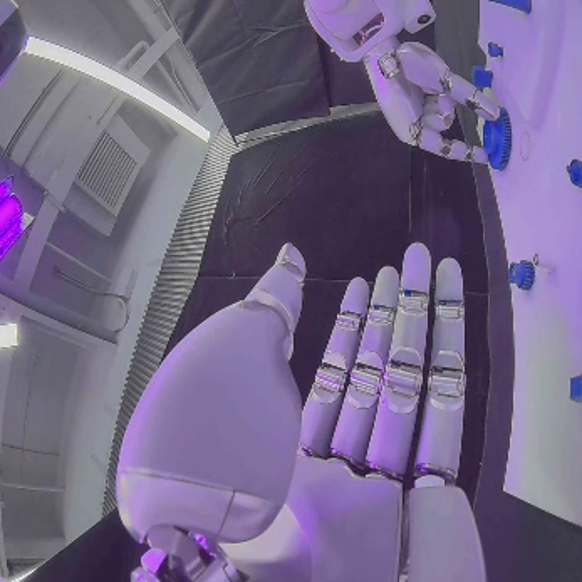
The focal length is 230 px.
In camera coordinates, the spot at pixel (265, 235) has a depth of 1048 millimetres.
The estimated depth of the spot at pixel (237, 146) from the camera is 1541 millimetres.
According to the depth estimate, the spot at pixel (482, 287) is 530 millimetres from the camera.
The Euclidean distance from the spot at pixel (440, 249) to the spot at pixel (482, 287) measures 162 millimetres.
